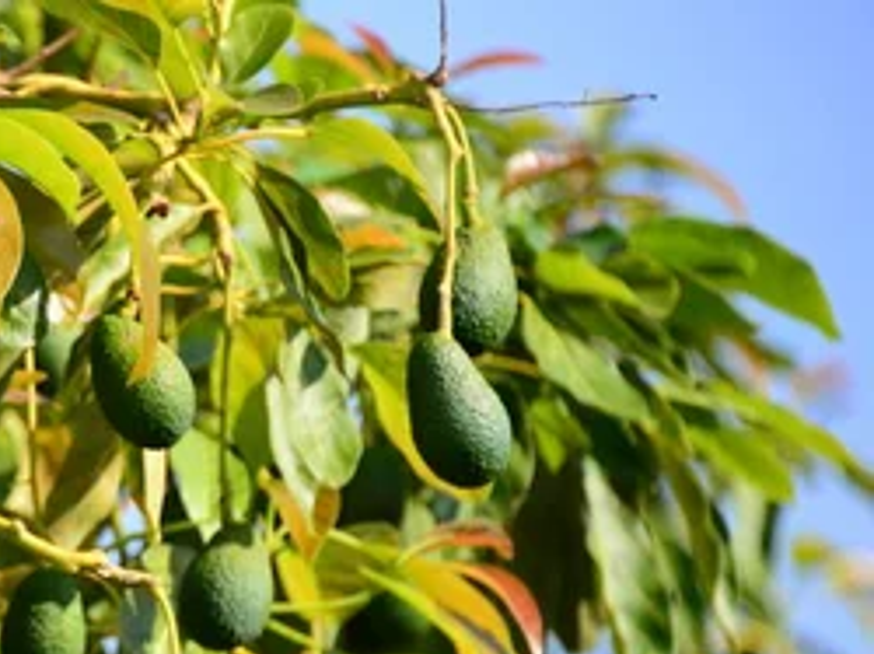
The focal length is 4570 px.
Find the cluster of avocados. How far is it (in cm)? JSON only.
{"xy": [452, 372], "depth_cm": 257.2}
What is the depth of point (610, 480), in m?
3.377
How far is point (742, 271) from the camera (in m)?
3.506
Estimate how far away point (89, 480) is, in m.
2.877
